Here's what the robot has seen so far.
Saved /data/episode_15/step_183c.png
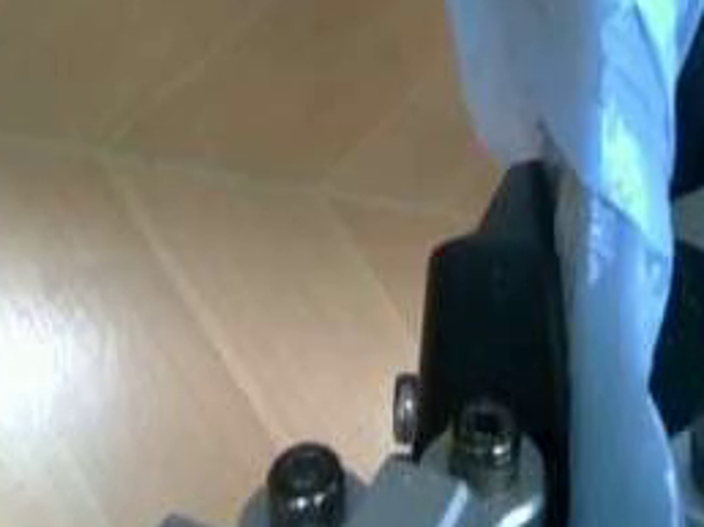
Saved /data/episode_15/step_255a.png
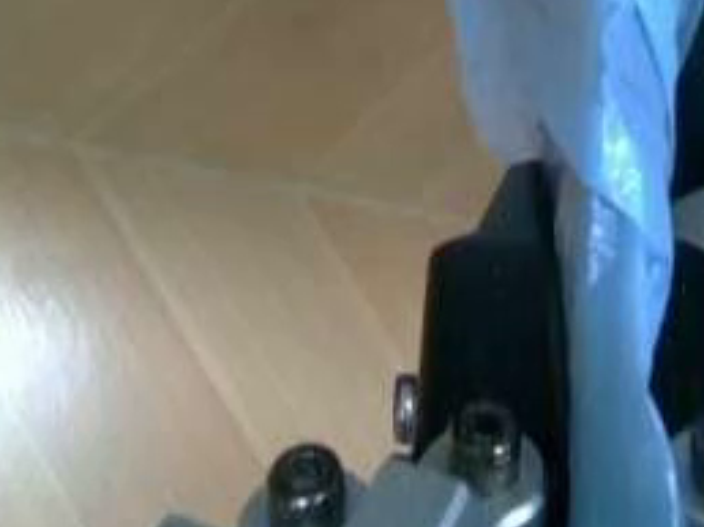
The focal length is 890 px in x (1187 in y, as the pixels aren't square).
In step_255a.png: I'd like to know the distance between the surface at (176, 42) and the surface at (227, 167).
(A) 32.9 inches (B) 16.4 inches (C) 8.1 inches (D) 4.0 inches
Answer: D
